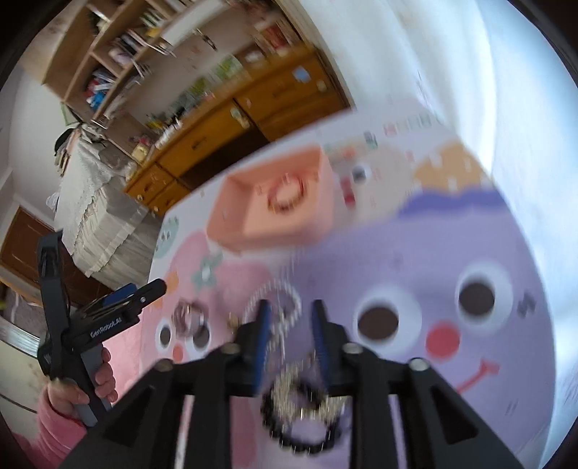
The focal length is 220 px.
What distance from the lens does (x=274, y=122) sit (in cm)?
75.4

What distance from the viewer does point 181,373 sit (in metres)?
0.07

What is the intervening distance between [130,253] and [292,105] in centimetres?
143.8

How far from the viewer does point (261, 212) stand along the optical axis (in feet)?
1.09

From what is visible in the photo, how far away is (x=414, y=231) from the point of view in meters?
0.20

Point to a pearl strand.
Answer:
(277, 306)

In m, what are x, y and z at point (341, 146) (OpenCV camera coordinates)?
(0.080, -0.159, 0.312)

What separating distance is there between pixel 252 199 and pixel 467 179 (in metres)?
0.32

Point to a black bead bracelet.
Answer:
[301,420]

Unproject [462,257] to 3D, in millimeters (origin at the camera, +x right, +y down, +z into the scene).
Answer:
(167, 9, 166)

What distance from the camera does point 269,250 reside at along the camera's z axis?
0.29m

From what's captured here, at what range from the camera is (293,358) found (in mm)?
213

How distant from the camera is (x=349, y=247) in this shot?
0.777ft

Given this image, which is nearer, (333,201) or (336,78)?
(333,201)

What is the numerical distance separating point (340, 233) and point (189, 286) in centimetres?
26.9

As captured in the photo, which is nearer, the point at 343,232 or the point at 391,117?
the point at 343,232

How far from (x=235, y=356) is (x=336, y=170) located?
0.28 m

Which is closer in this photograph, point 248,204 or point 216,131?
point 248,204

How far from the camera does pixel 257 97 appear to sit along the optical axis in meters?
0.65
